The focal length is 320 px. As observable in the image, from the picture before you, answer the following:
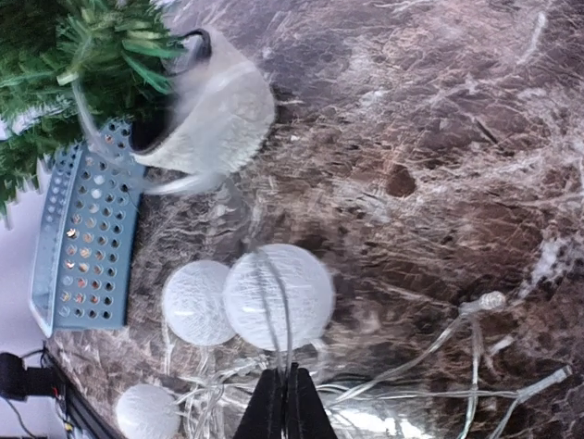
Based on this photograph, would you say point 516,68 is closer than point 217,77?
Yes

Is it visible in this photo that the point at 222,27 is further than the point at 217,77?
Yes

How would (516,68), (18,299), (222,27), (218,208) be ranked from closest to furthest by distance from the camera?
(516,68)
(218,208)
(222,27)
(18,299)

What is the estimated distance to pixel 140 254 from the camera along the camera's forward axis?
297 millimetres

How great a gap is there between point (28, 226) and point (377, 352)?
85.0cm

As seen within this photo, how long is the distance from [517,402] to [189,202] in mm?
258

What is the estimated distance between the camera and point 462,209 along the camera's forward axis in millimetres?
126

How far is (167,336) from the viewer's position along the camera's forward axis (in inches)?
9.40

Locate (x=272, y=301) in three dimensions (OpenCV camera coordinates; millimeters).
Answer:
(-8, 34, 128)

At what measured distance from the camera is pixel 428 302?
0.126 metres

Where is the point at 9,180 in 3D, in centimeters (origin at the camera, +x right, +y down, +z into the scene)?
(-11.4, -1.6, 9.2)

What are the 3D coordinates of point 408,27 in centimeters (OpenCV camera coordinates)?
(7.2, -11.7, 16.0)

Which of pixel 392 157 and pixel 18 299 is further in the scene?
pixel 18 299

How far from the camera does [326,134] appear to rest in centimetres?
18.2

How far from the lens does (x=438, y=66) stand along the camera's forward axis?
0.145m

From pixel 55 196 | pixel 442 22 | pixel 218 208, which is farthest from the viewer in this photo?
pixel 55 196

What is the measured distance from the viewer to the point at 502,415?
3.64 inches

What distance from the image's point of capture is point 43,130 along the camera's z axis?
4.22 inches

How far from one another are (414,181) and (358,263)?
48mm

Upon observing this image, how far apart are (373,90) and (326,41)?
6.5 centimetres

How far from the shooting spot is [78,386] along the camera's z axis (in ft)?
1.236

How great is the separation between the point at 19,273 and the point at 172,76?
768mm
